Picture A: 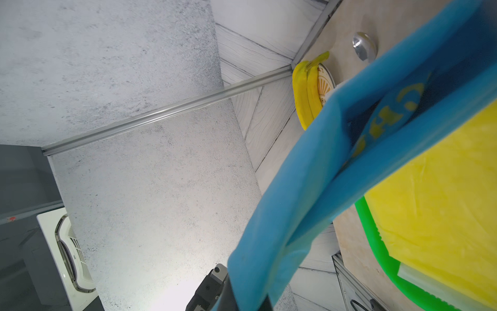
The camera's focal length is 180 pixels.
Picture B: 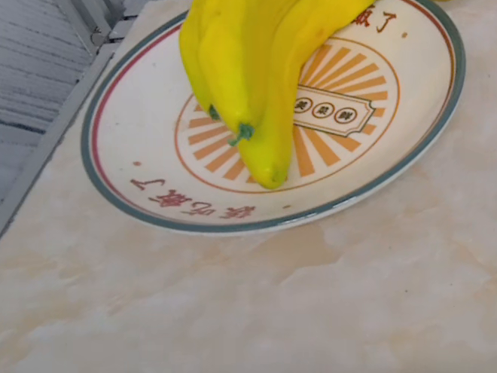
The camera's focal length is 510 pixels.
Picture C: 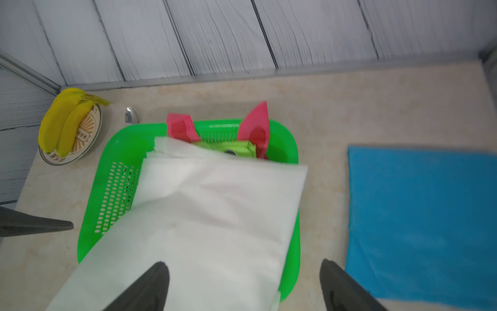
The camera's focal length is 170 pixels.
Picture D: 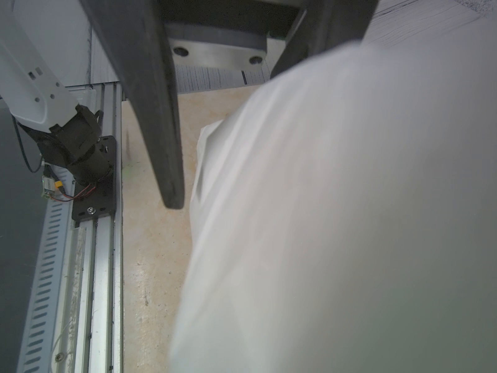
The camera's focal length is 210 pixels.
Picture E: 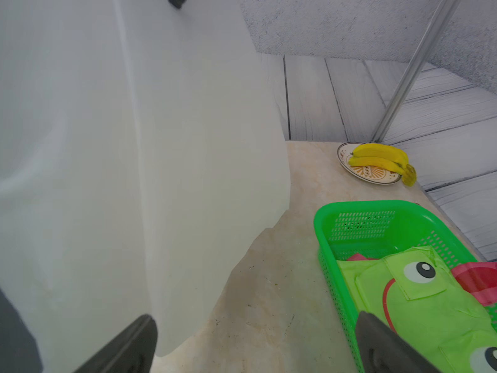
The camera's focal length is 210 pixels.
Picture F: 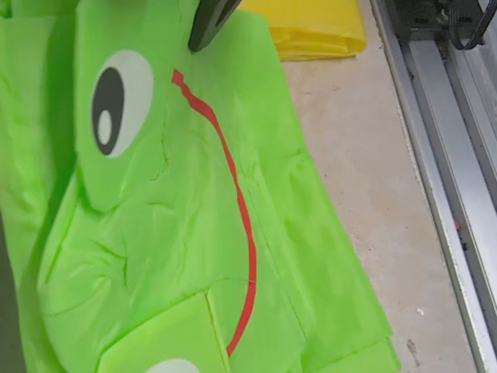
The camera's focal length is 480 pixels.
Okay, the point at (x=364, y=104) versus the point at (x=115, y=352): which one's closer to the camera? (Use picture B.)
The point at (x=115, y=352).
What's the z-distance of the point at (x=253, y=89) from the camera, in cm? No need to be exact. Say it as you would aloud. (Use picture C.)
Forty-four centimetres.
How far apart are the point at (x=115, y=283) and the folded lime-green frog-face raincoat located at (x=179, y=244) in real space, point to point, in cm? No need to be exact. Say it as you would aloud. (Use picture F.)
Four centimetres.
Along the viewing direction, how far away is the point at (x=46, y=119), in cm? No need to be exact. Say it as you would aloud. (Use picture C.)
Forty-three centimetres.
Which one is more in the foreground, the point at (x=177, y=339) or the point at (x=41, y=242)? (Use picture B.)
The point at (x=177, y=339).
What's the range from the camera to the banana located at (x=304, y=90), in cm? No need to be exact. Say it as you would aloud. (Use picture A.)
Forty-seven centimetres.
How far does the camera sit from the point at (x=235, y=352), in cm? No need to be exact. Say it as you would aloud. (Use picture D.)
Eight centimetres.
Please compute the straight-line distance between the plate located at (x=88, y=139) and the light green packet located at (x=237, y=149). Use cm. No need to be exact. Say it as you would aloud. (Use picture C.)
Forty-four centimetres.
